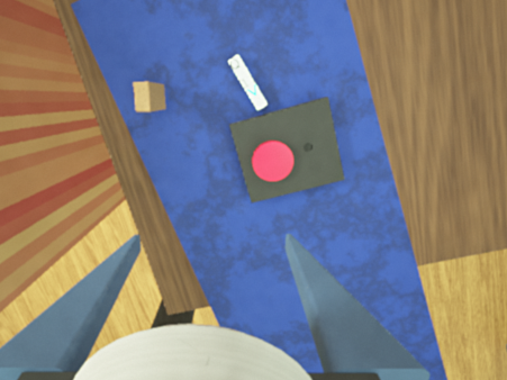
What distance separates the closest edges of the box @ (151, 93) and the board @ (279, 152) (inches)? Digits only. 2.6
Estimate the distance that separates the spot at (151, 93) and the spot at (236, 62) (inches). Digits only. 3.3
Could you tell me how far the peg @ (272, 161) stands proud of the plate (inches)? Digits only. 0.3
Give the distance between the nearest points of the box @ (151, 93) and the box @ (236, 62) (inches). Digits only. 2.6
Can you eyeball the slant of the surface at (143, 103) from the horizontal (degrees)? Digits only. 2
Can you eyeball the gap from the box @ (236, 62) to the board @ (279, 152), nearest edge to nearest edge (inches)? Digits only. 0.2
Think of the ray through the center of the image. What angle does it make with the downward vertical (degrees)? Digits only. 19
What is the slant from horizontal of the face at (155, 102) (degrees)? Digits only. 90
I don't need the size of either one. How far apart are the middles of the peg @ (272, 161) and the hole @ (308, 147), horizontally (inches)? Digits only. 1.4
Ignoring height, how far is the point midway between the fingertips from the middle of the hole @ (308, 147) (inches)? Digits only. 3.4
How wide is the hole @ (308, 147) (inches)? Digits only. 0.3
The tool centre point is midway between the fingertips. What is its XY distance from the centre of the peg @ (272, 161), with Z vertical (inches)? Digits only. 1.9
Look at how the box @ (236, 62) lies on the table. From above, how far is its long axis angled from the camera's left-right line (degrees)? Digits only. 59
